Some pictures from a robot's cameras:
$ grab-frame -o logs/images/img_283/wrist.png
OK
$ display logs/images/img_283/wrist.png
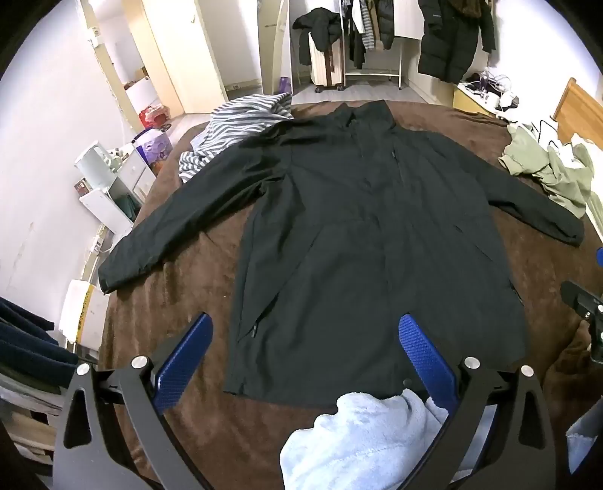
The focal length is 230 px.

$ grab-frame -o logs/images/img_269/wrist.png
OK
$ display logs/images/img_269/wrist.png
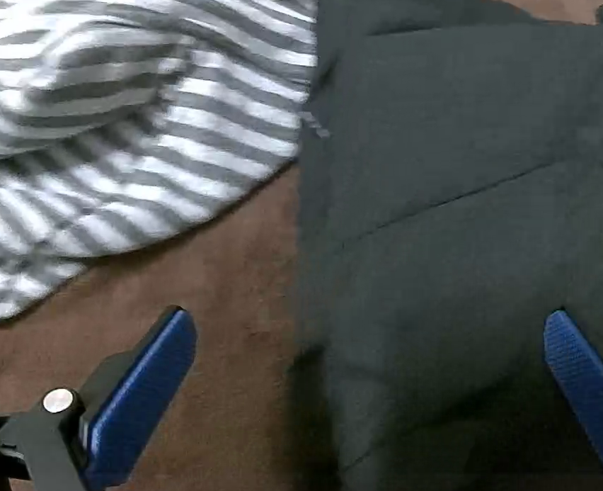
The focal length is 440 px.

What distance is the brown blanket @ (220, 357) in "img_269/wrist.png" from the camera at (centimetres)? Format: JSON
{"estimate_cm": 20.8}
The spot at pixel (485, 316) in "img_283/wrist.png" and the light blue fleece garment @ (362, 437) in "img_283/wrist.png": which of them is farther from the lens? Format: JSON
{"estimate": "spot at pixel (485, 316) in \"img_283/wrist.png\""}
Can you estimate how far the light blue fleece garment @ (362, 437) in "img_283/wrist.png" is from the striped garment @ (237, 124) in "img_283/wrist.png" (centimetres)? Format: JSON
{"estimate_cm": 72.5}
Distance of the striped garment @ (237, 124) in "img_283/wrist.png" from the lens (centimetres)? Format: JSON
{"estimate_cm": 57.2}
